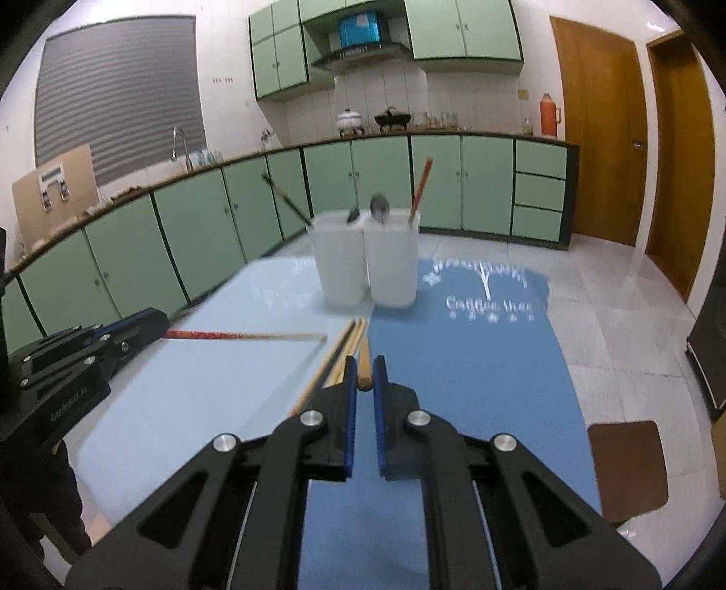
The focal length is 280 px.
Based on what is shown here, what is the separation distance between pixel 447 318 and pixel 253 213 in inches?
68.54

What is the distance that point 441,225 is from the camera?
6.447ft

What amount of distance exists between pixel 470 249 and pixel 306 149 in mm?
1539

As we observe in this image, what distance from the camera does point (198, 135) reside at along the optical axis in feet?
5.429

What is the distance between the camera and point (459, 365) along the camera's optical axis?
0.290 m

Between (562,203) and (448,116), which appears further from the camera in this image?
(448,116)

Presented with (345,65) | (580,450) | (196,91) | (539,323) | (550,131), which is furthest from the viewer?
(345,65)

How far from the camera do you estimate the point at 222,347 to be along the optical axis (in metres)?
0.356

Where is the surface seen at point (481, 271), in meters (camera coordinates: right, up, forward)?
(0.205, 0.045, 0.458)

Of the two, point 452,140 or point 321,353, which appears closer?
point 321,353

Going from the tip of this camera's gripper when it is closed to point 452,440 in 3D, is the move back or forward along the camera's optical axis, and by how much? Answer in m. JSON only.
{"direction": "back", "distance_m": 0.059}

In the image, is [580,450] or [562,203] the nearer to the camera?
[580,450]

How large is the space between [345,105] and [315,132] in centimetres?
45.1

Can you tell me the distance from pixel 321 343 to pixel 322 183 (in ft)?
6.944

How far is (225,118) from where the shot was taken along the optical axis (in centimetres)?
182.7

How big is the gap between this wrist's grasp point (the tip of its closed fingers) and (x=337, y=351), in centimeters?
20.4

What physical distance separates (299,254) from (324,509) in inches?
75.39

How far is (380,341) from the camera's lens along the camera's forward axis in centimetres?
34.1

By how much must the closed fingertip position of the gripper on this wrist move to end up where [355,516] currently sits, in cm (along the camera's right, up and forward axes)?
(-0.8, -13.2, 3.5)

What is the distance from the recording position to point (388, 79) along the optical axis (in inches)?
74.97

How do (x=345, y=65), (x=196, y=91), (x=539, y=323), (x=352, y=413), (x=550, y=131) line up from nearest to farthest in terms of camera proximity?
(x=352, y=413)
(x=539, y=323)
(x=550, y=131)
(x=196, y=91)
(x=345, y=65)

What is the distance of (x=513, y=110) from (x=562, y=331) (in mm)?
1821

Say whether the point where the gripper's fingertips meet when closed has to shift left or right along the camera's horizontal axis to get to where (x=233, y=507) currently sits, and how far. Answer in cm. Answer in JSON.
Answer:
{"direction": "left", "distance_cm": 3.5}

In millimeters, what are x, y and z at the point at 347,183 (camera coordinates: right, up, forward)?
(-134, 912, 2094)

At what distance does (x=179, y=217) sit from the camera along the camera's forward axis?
125.6 cm

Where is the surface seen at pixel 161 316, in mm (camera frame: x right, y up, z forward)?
(-131, -12, 146)

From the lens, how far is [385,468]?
66mm
